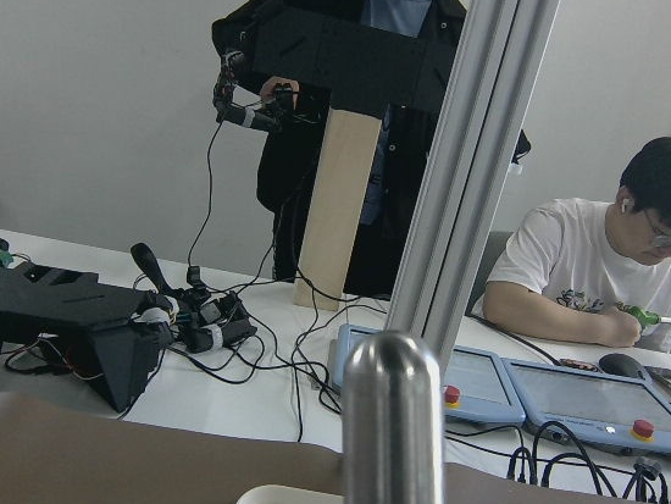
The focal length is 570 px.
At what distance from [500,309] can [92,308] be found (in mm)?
868

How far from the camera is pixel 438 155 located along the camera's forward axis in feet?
1.487

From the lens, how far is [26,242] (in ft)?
3.843

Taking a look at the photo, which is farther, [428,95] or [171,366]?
[428,95]

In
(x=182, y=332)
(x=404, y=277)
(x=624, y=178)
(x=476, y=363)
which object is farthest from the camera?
(x=624, y=178)

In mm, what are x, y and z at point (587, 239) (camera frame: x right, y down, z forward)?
(576, -28, 1281)

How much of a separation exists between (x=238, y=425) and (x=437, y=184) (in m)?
0.457

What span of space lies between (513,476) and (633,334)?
2.439ft

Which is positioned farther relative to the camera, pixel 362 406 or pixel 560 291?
pixel 560 291

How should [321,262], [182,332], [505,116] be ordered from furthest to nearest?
[321,262], [182,332], [505,116]

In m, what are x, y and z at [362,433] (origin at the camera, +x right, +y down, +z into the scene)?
(0.005, 0.034, 0.107)

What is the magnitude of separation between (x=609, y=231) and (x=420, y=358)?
1306 millimetres

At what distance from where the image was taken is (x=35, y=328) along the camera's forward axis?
77.5 centimetres

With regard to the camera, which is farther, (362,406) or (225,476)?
(225,476)

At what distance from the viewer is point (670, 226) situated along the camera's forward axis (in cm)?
114.0

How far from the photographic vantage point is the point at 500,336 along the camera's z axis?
1224 millimetres

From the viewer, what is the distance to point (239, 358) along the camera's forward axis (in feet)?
2.993

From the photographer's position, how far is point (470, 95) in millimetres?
440

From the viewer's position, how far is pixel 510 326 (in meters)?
1.252

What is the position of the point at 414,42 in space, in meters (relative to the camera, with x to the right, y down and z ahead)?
(0.142, -0.378, 1.018)

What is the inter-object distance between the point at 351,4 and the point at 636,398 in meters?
1.041

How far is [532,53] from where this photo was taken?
0.427 meters

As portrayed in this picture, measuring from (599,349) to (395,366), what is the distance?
129.7cm
